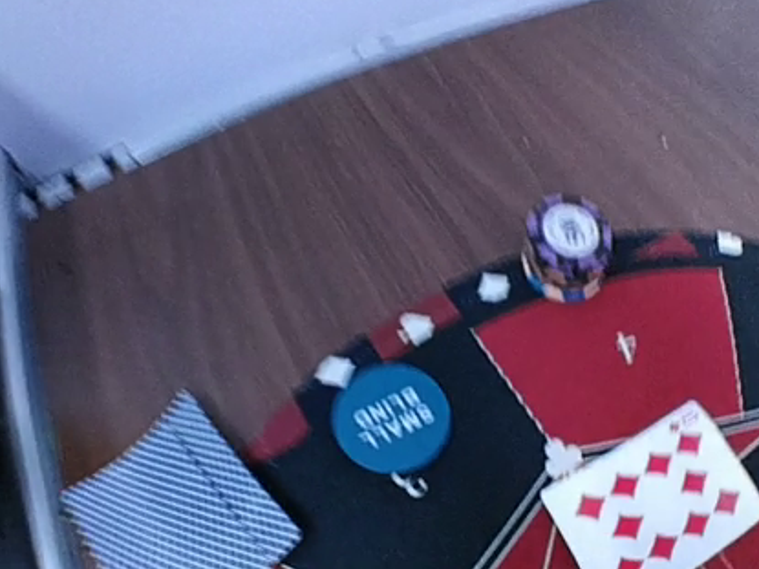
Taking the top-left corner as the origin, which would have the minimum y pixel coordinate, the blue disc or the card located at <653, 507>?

The blue disc

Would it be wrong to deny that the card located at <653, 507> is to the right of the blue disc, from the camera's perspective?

Yes

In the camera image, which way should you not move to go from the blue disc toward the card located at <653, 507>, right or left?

Left

